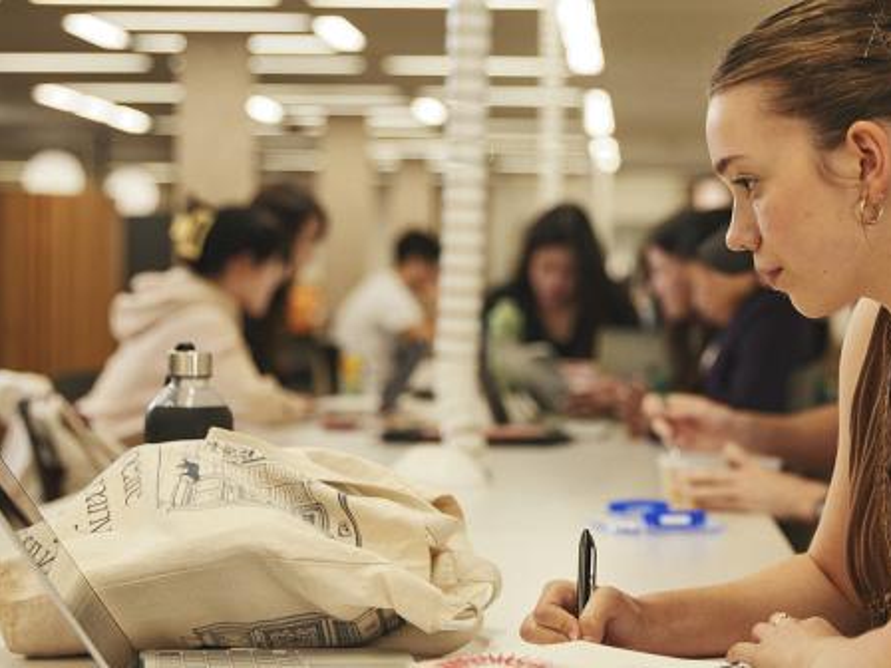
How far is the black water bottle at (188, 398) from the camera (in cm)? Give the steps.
Endpoints: (186, 342), (186, 440)
Actual size ≈ 11.9 cm
Apparent size = 440 − 342 = 98 px
Focal length ≈ 1570 px
Depth = focal length × actual size / apparent size = 1570 × 11.9 / 98 = 190.6 cm
